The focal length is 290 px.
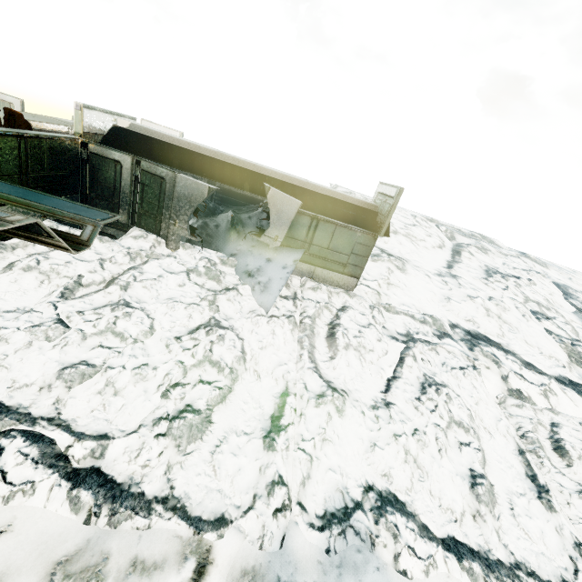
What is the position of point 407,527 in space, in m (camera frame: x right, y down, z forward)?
(2.08, 4.23, 5.19)

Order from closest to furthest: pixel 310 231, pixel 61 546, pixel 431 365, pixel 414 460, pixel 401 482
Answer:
1. pixel 61 546
2. pixel 401 482
3. pixel 414 460
4. pixel 431 365
5. pixel 310 231

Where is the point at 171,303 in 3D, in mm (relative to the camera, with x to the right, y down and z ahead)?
(-3265, 335, 7945)

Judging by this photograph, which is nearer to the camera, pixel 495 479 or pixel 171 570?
pixel 171 570

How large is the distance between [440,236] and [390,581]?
22794mm

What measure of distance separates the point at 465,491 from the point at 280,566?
170 inches

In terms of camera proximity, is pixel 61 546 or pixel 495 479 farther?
pixel 495 479

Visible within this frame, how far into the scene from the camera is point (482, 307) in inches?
554

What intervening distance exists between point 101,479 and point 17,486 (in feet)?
3.37

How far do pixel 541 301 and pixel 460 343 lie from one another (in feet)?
34.9

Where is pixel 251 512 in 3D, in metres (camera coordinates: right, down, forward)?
(-0.65, 3.66, 4.81)

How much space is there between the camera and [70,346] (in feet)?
20.1

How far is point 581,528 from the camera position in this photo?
6.42 metres

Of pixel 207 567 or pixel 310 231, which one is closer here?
pixel 207 567

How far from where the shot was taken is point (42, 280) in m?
7.45

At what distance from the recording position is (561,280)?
23.2 meters

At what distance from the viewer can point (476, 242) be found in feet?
79.3

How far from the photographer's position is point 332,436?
6.36 meters

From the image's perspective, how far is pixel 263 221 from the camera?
1175cm

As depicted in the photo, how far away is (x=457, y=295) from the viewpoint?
47.8 ft

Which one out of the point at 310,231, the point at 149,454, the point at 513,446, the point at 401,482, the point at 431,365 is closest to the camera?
the point at 149,454

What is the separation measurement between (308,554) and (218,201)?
1357 centimetres

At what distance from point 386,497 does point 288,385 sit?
2.96 metres
